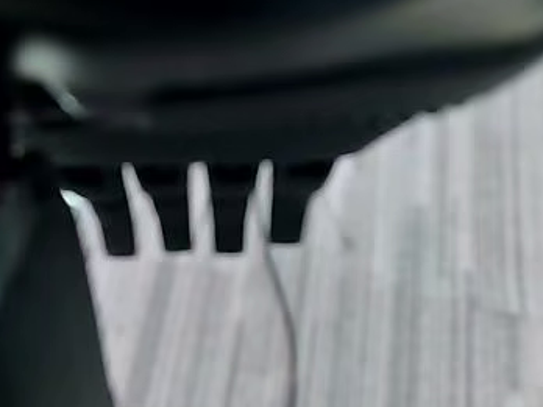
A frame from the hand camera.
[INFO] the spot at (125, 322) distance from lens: 66 centimetres
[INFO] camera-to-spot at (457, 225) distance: 77 centimetres
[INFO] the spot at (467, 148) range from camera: 85 centimetres
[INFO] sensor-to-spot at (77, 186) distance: 10 centimetres
